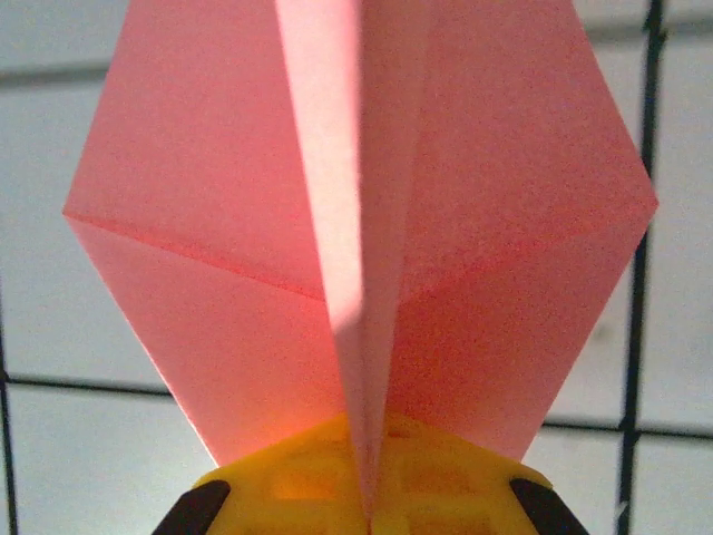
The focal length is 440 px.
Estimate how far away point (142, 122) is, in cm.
7.4
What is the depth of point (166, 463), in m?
0.14
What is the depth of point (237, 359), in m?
0.08
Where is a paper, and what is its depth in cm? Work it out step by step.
Pixel: (279, 227)
Edges: (89, 254), (630, 254)
Span in the image = 630 - 89 = 541 px
Physical span: about 8.9 cm
Distance = focal length * physical span / span in the image = 440 * 8.9 / 541 = 7.2 cm
